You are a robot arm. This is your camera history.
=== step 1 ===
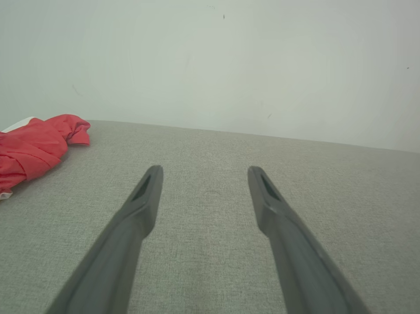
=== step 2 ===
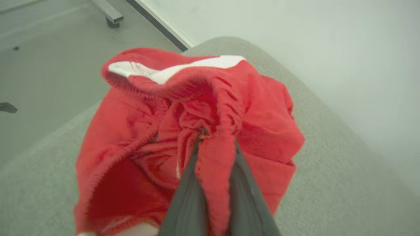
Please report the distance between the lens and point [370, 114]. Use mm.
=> 336
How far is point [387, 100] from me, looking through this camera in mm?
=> 303
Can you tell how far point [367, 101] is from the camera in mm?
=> 327
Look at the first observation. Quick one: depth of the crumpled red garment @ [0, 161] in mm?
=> 225
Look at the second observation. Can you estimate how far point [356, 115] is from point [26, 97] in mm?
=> 853
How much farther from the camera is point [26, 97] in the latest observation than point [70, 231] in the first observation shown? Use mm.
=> 214
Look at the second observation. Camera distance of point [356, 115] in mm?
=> 357
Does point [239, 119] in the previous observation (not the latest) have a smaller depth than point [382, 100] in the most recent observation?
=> No.
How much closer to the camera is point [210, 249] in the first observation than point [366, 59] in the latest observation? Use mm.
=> 70
